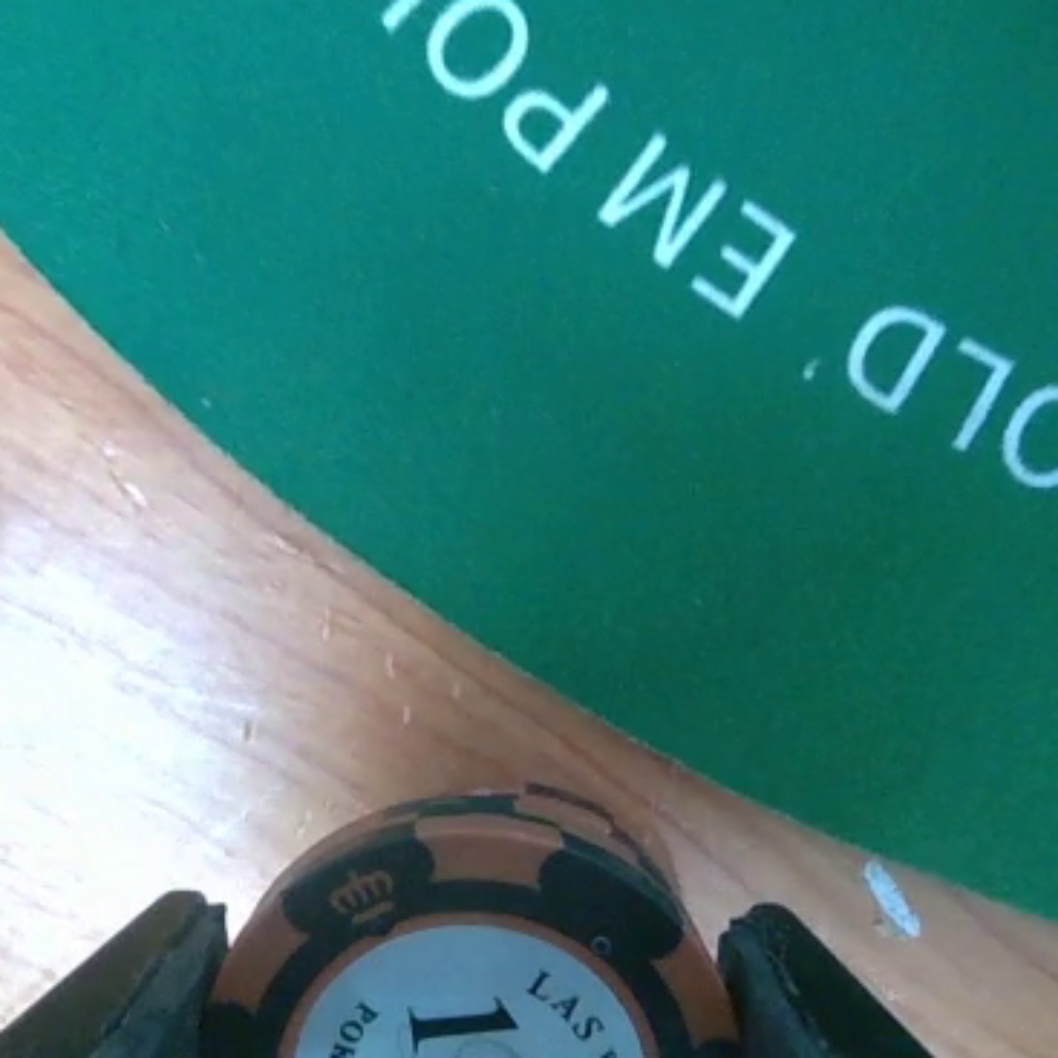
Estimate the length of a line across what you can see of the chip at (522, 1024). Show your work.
Actual span ≈ 3.9 cm
Edge pixels: (206, 1024), (733, 1024)
Span in the image = 733 - 206 = 527 px
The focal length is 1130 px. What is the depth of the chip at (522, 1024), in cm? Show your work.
Depth = focal length · actual span / span in the image = 1130 · 3.9 / 527 = 8.4 cm
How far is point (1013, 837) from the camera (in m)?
0.12
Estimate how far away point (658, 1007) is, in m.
0.08
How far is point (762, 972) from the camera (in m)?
0.08
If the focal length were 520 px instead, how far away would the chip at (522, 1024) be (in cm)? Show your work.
Depth = focal length · actual span / span in the image = 520 · 3.9 / 527 = 3.8 cm
